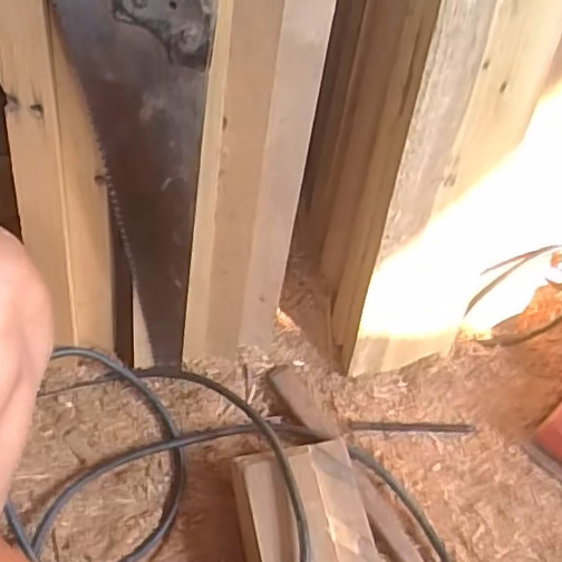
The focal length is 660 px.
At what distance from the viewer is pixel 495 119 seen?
60.6 centimetres

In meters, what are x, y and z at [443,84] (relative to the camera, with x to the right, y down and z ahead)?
(0.126, -0.160, 0.574)

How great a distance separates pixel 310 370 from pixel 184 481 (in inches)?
7.14

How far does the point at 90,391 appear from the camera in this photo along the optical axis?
0.676 m

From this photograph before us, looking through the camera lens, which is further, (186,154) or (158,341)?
(158,341)

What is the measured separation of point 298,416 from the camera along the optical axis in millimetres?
706

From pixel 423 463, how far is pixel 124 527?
31.5 cm

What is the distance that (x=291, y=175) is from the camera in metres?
0.579

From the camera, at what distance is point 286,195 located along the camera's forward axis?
1.940ft

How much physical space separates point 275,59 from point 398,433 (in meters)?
0.416

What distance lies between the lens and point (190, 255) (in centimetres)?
59.7

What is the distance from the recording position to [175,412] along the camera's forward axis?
68.3 centimetres

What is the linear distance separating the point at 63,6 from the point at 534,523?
64.2cm

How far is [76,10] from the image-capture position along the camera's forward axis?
43.0 centimetres

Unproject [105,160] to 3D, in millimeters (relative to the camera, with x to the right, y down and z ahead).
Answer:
(-143, -97, 514)

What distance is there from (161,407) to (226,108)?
324 millimetres

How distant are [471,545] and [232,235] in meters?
0.387

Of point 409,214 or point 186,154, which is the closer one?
point 186,154

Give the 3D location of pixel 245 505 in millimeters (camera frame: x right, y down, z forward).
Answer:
(-37, 208, 611)

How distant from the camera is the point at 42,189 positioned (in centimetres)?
54.6
